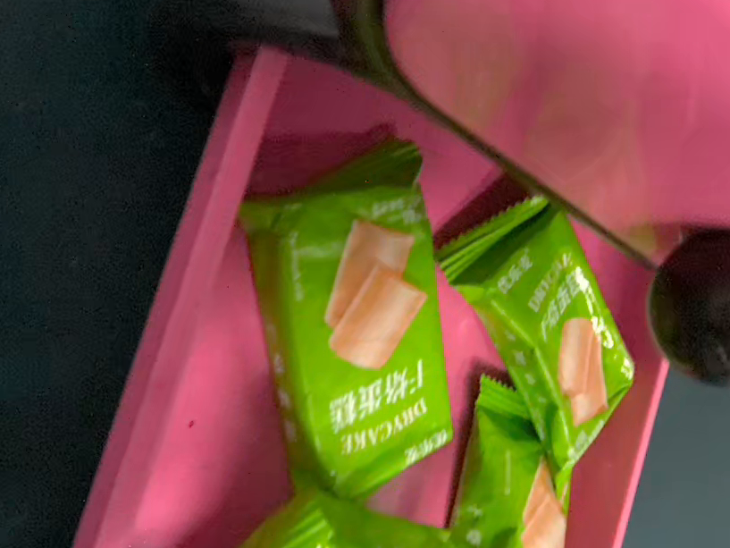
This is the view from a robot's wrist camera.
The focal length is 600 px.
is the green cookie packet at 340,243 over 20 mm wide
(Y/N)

Y

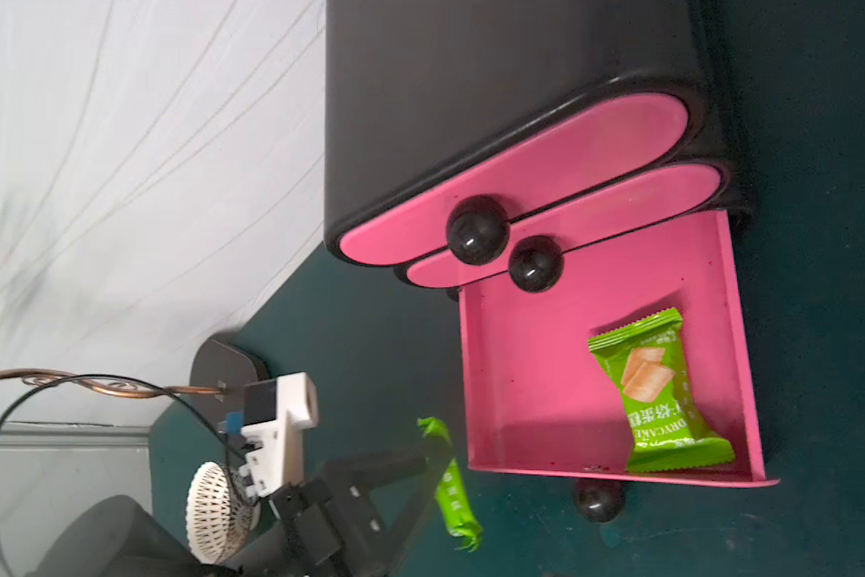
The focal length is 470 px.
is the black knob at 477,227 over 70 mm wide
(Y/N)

N

